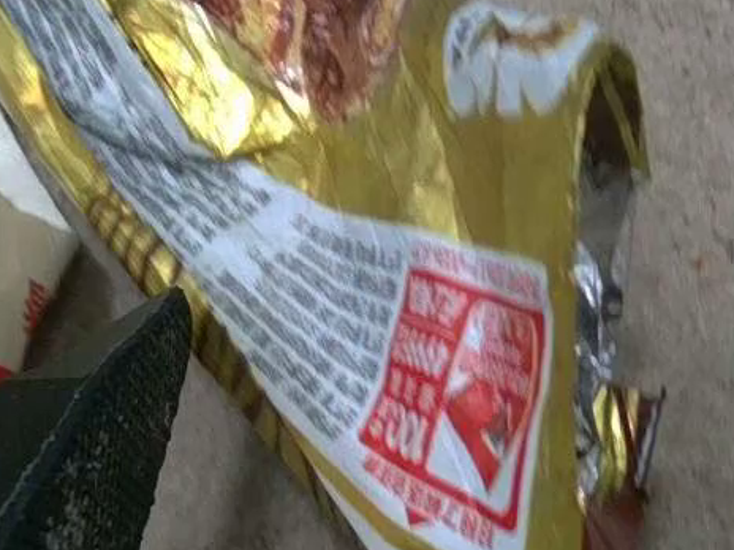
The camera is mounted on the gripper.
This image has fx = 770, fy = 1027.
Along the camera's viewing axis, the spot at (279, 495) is 0.152 m out.
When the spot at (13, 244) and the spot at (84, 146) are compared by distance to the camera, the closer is the spot at (13, 244).
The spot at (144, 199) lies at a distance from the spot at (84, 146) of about 0.017 m.
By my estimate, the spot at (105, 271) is 0.164 m from the camera.
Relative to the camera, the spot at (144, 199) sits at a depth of 0.153 m.
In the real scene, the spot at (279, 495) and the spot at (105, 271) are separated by 0.051 m, point to point.
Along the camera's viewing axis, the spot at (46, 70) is 0.164 m out.
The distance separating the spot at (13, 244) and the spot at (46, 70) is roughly 0.046 m.
